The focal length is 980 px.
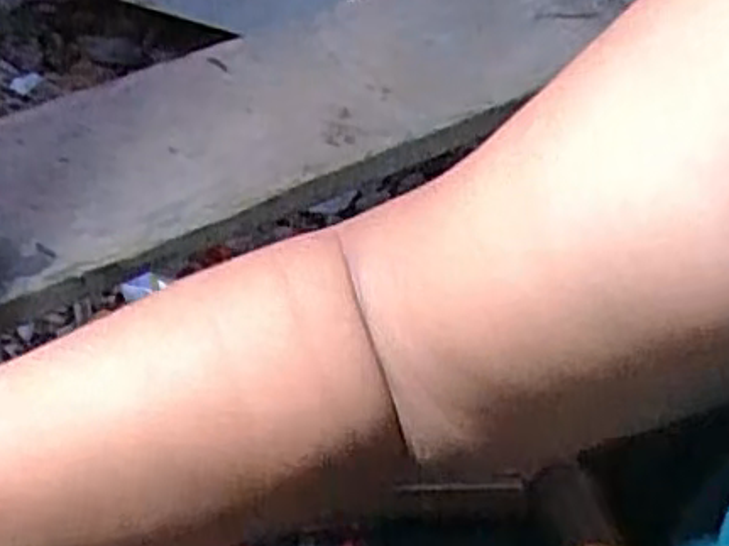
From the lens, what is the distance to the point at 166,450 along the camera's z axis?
28.8cm

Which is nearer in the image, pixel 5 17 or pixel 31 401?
pixel 31 401

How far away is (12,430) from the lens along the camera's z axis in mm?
276

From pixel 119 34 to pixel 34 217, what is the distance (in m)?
0.489

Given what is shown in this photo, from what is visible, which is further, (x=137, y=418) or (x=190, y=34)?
(x=190, y=34)

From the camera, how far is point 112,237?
788 millimetres

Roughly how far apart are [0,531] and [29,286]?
51.6 cm

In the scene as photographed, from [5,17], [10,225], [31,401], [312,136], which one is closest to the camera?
[31,401]

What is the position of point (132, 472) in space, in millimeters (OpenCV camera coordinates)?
(-69, 59, 285)

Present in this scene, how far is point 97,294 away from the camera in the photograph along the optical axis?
768 mm

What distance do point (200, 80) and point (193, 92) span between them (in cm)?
1.9

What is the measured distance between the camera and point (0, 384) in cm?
28.7

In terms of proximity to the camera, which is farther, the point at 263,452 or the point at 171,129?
the point at 171,129

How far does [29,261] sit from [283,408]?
0.531m

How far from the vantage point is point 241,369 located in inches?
11.86

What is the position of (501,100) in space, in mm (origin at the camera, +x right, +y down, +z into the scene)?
(128, -162, 928)

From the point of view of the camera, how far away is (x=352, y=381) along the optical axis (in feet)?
1.022

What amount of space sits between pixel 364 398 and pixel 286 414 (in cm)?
2.7

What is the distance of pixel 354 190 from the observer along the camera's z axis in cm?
87.5

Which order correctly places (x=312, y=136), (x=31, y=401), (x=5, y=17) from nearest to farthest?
(x=31, y=401) → (x=312, y=136) → (x=5, y=17)

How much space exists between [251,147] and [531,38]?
0.317 metres

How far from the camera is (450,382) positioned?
300 millimetres

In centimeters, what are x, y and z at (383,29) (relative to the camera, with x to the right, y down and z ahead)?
(1.8, -24.4, 98.1)
